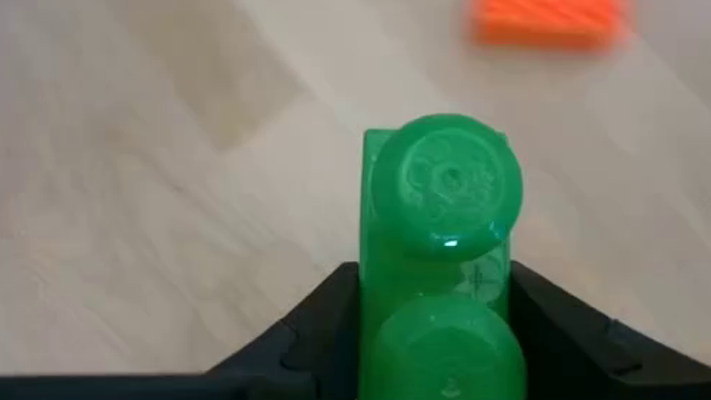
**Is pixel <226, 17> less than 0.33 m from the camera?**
yes

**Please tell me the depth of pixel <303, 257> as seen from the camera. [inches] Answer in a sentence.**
The distance from the camera to pixel <303, 257> is 7.4 in.

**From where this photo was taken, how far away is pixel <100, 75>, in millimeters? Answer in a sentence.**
The depth of pixel <100, 75> is 208 mm.

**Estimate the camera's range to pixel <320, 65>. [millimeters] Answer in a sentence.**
The estimated depth of pixel <320, 65> from the camera is 205 mm.

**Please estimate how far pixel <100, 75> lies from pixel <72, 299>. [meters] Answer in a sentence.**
The distance separating pixel <100, 75> and pixel <72, 299> is roughly 0.096 m.

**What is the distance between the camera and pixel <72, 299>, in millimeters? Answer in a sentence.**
The estimated depth of pixel <72, 299> from the camera is 188 mm.

